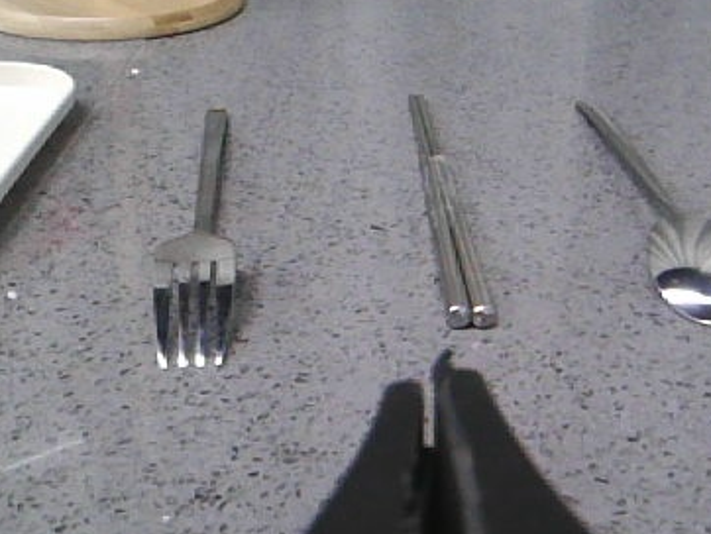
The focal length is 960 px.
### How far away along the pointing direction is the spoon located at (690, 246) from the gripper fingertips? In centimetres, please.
19.4 centimetres

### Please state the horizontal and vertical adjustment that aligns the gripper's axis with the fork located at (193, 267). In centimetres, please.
7.1 centimetres to the left; 5.4 centimetres down

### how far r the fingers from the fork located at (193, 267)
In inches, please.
7.3 inches

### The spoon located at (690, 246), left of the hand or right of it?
right

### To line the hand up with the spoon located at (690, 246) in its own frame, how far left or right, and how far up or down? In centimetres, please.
8.5 centimetres to the right; 6.0 centimetres down

